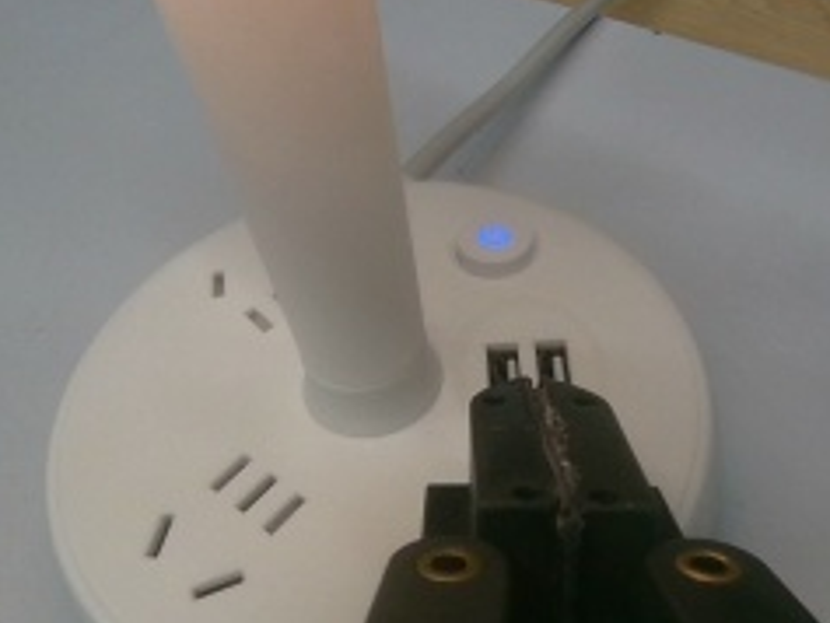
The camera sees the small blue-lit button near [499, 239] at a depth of 15 cm.
